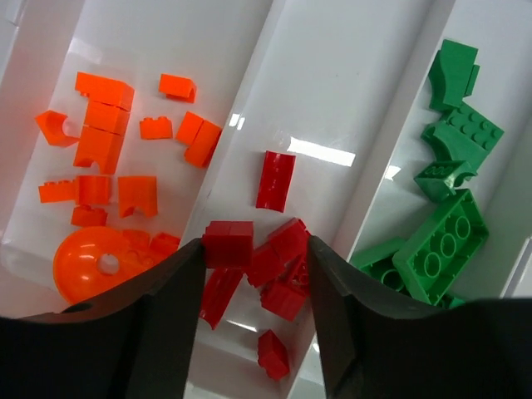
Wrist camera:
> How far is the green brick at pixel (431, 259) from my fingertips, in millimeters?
95
